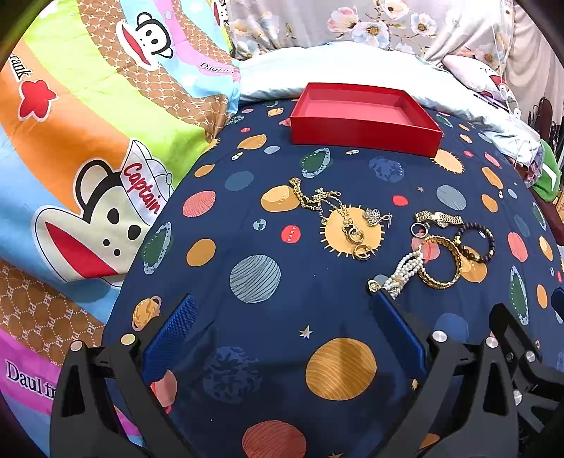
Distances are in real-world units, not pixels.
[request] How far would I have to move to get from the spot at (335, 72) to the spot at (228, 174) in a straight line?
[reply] Best guess: 0.532 m.
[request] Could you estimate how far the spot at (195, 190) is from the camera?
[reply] 0.288 m.
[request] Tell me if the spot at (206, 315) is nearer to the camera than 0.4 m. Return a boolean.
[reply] true
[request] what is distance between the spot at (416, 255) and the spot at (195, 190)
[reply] About 0.285 m.
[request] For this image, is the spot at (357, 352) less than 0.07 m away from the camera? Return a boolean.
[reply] false
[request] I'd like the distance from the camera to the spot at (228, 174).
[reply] Its depth is about 0.301 m.
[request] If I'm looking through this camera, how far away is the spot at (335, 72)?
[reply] About 0.535 m from the camera.
